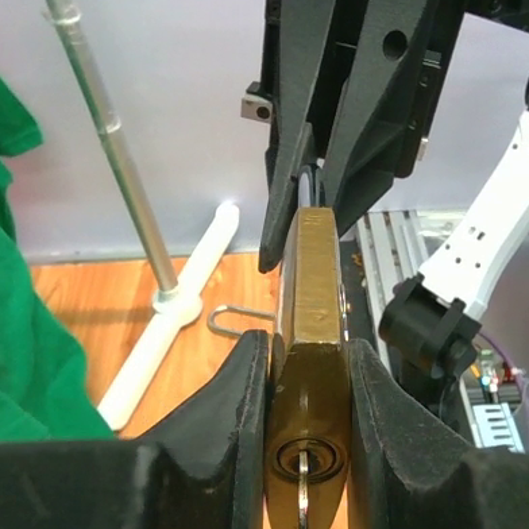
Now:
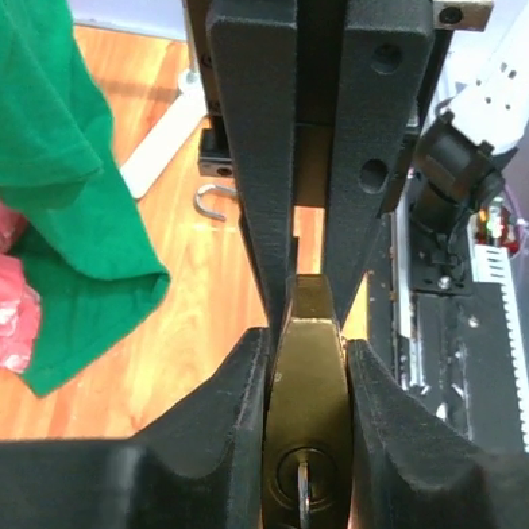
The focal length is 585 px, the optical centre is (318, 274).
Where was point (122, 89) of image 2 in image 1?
[102, 318]
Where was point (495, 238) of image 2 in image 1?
[493, 392]
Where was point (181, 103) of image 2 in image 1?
[157, 320]
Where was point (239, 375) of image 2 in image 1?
on the gripper
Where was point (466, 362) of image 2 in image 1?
out of view
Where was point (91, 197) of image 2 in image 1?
hidden
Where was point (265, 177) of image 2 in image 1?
moved
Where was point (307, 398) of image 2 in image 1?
moved
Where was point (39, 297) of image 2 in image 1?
out of view
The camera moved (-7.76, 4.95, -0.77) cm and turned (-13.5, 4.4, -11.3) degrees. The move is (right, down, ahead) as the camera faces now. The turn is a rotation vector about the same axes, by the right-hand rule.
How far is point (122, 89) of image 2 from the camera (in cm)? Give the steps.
In image 1: (102, 318)
Lens distortion: small
With the camera's turn undone = (102, 318) rotated by (13.5, -4.4, 11.3) degrees = (54, 129)
Parallax in x = 54 − 122 = -68 px
Pixels from centre = 54 − 318 = -264 px
Depth = (focal length × move right − pixels from centre × move ahead) ÷ parallax = (585 × (-7.76) − (-264) × (-0.77)) ÷ (-68) = (-4539.6 − 203.28) ÷ (-68) = -4742.88 ÷ (-68) = 69.7 cm
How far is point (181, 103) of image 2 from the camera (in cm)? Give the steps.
In image 1: (157, 320)
Lens distortion: small
With the camera's turn undone = (157, 320) rotated by (13.5, -4.4, 11.3) degrees = (112, 143)
Parallax in x = 112 − 181 = -69 px
Pixels from centre = 112 − 318 = -206 px
Depth = (focal length × move right − pixels from centre × move ahead) ÷ parallax = (585 × (-7.76) − (-206) × (-0.77)) ÷ (-69) = (-4539.6 − 158.62) ÷ (-69) = -4698.22 ÷ (-69) = 68.1 cm
